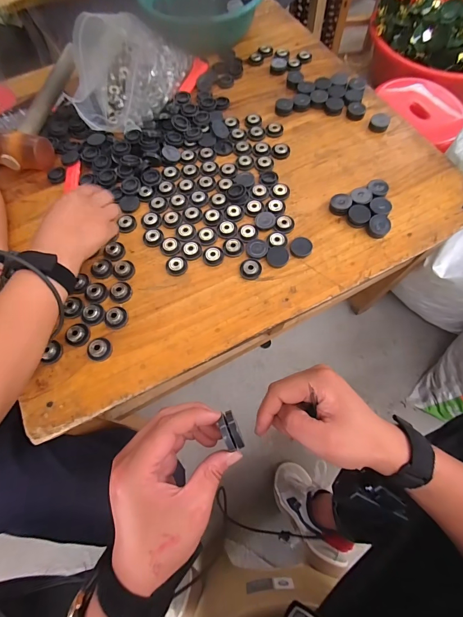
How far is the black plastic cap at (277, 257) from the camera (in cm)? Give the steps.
Edge pixels: (266, 257), (289, 257)
Real size ~ 3.5 cm
Size in pixels = 289 - 266 = 23 px
Focal length ~ 320 px
Depth = focal length * real size / size in pixels = 320 * 3.5 / 23 = 48.7 cm
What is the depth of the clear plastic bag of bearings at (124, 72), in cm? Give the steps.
Edge pixels: (125, 12), (125, 133)
Real size ~ 21.8 cm
Size in pixels = 133 - 12 = 121 px
Depth = focal length * real size / size in pixels = 320 * 21.8 / 121 = 57.7 cm
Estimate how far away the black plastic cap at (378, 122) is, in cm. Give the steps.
Edge pixels: (369, 122), (390, 122)
Real size ~ 3.8 cm
Size in pixels = 390 - 369 = 21 px
Depth = focal length * real size / size in pixels = 320 * 3.8 / 21 = 57.9 cm
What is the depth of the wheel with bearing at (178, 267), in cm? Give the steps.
Edge pixels: (165, 266), (187, 266)
Real size ~ 3.3 cm
Size in pixels = 187 - 165 = 22 px
Depth = focal length * real size / size in pixels = 320 * 3.3 / 22 = 48.0 cm
